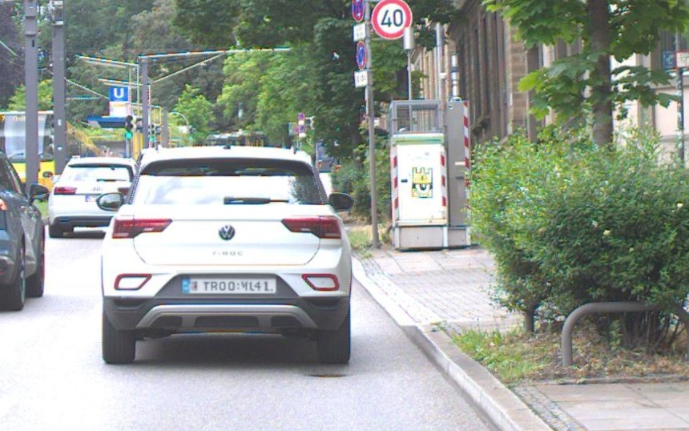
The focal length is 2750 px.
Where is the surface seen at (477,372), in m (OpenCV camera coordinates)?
(0.85, 1.00, 17.59)

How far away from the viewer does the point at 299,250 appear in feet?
60.5

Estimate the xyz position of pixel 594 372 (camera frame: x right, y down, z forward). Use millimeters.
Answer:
(1434, 897, 15766)

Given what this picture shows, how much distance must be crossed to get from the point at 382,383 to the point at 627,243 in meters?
2.83

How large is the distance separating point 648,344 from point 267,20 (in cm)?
5092

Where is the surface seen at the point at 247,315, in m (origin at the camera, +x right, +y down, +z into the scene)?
(-0.65, 0.66, 18.29)

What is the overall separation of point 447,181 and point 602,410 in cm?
2342

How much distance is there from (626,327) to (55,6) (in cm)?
6194

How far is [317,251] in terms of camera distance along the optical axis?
18.5 metres

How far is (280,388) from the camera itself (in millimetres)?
17705

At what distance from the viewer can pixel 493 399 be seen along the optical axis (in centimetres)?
1616

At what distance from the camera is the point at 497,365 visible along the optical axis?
692 inches

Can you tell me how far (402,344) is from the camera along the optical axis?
21.4 meters

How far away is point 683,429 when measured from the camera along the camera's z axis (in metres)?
13.3

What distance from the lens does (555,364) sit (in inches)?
650

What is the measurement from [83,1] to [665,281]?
59.4 metres

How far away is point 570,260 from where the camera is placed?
634 inches
